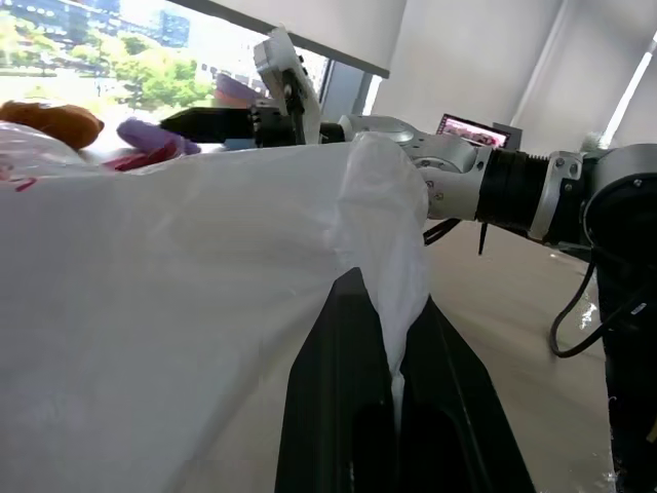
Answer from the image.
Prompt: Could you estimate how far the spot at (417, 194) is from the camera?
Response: I'd say 10.0 cm.

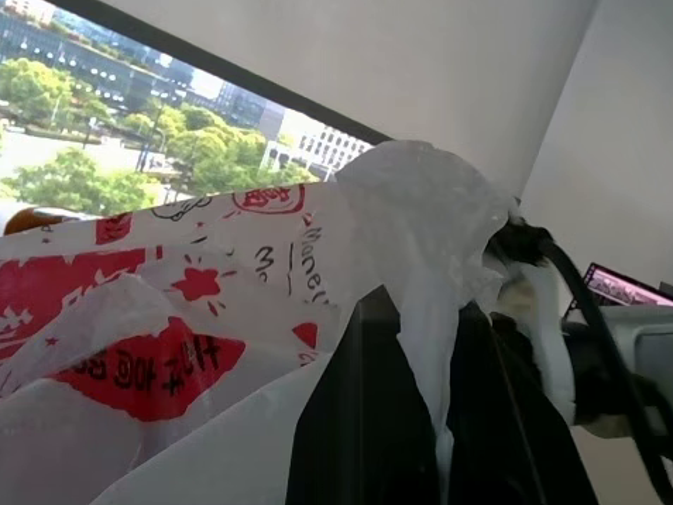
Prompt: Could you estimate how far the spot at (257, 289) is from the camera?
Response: I'd say 14.5 cm.

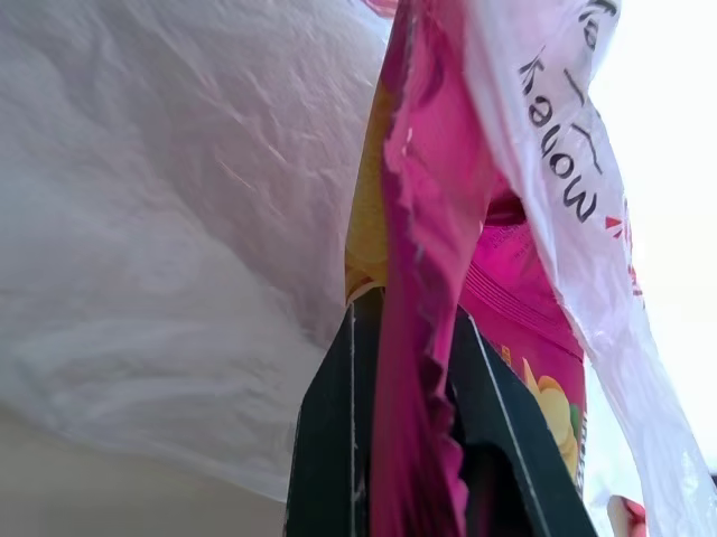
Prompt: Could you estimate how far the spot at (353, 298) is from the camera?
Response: I'd say 9.3 cm.

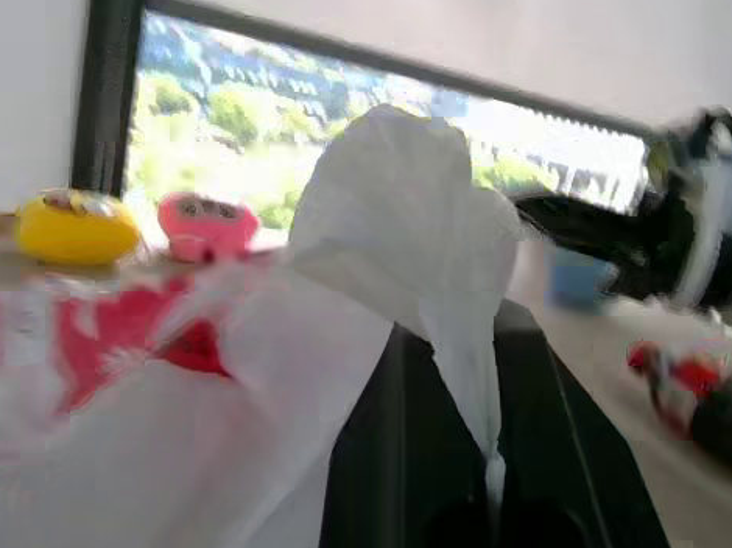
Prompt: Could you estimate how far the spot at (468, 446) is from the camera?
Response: I'd say 6.2 cm.

